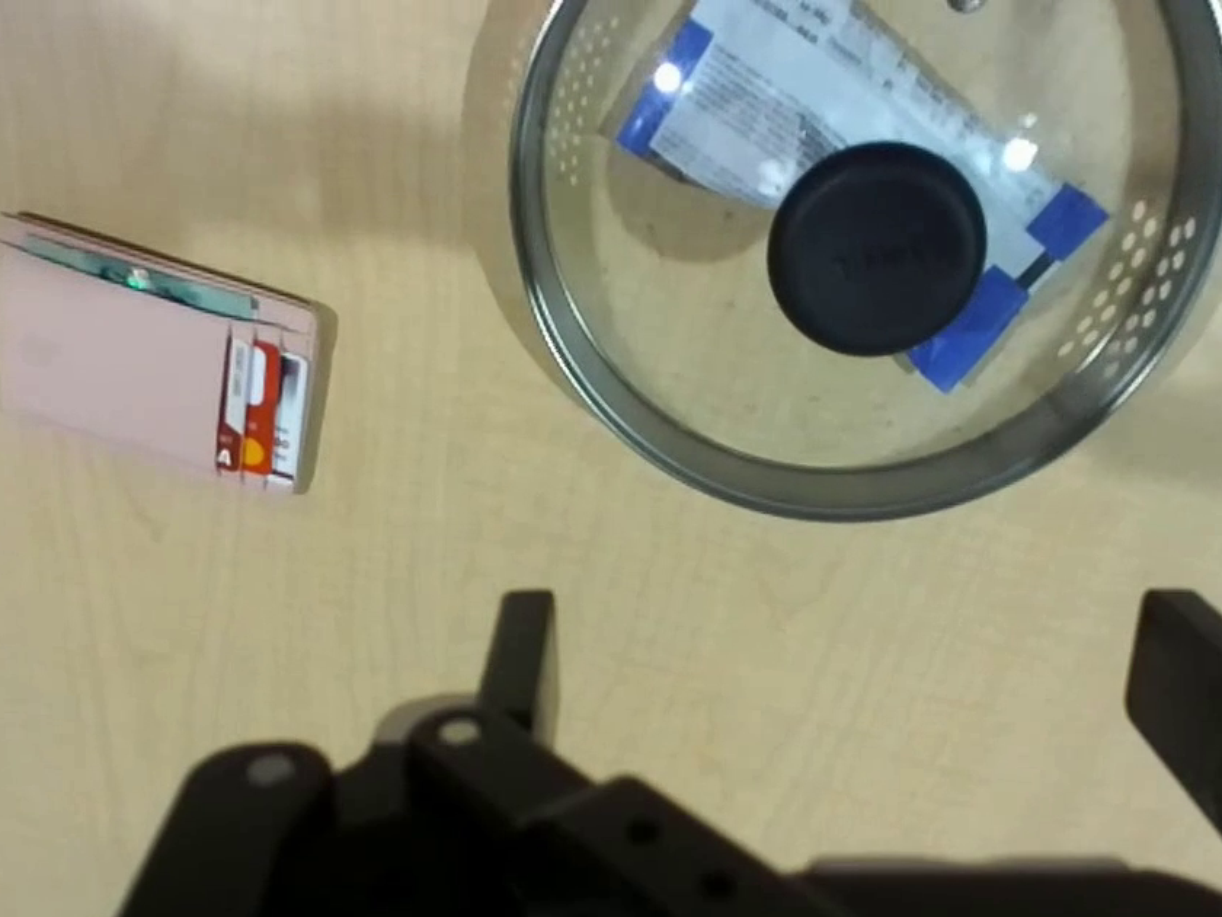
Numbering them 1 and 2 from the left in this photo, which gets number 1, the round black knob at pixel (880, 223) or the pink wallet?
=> The pink wallet.
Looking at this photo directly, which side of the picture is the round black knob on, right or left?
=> Right.
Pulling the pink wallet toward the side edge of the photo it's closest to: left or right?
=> Left.
